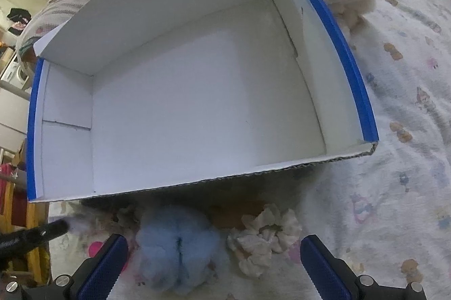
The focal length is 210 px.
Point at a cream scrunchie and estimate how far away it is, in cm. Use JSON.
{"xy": [264, 241], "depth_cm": 15.7}
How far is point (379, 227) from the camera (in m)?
0.138
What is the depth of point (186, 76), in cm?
22.9
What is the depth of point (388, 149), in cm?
14.7
